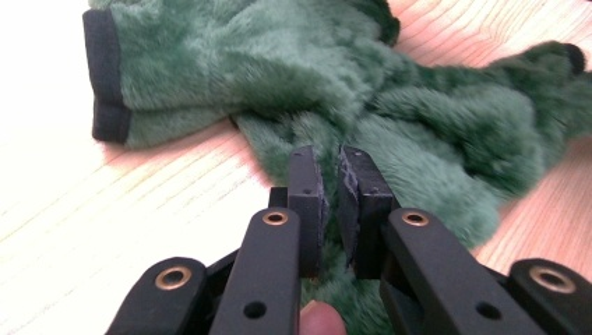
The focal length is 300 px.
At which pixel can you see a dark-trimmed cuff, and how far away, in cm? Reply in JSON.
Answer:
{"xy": [108, 77], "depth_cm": 9.7}

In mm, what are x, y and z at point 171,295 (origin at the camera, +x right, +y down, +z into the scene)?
(-22, 23, 53)

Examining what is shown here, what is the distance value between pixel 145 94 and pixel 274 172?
1.99 inches

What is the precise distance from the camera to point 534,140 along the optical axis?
123 mm

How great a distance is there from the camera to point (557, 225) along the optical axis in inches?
5.25

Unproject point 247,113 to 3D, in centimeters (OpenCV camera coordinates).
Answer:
(-1.9, -2.1, 12.1)

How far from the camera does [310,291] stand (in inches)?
3.31

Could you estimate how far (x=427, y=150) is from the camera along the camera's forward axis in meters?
0.122

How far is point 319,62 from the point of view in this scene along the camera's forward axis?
4.59 inches

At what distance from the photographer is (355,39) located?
0.453 ft

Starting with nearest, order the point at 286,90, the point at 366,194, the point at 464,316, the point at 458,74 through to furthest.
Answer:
the point at 464,316, the point at 366,194, the point at 286,90, the point at 458,74

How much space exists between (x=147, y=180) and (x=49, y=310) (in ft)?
0.160

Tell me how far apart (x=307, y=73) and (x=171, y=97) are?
48 millimetres

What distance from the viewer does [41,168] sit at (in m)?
0.112

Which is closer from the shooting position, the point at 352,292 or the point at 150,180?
the point at 352,292

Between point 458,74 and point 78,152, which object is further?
point 458,74

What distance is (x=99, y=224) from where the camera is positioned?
103 mm
